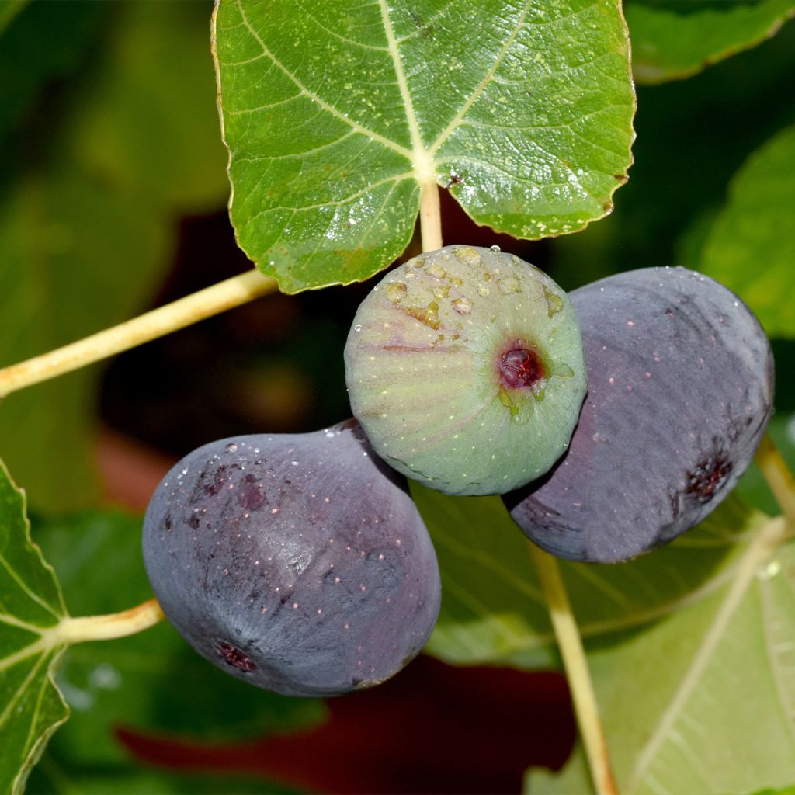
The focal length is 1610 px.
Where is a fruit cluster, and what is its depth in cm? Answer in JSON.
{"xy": [458, 422], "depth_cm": 23.6}
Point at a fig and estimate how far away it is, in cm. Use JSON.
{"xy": [293, 561], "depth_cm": 24.9}
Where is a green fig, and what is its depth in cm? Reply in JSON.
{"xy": [466, 369], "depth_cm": 23.5}
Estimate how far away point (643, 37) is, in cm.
36.7
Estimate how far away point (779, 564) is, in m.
0.36
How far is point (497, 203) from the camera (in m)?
0.28
